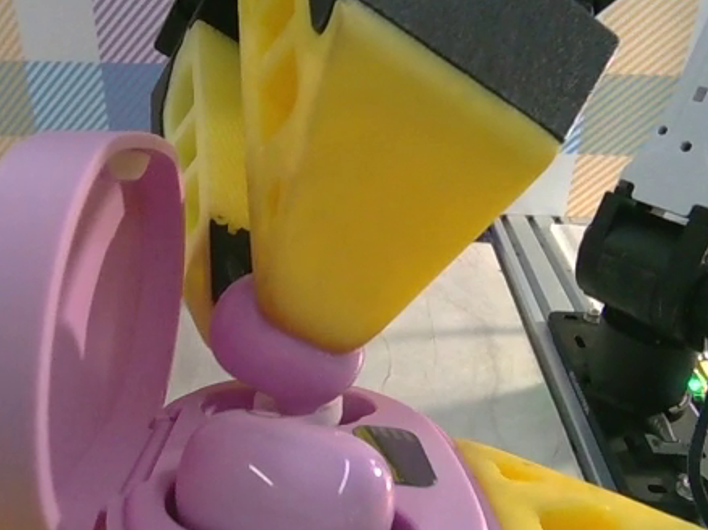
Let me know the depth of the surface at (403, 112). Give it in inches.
2.8in
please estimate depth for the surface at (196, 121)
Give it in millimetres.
105mm
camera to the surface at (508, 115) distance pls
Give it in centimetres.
7.5cm
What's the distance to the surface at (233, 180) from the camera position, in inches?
3.8in
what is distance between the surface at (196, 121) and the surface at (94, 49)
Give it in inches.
25.7in
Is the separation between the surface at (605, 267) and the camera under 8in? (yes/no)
No
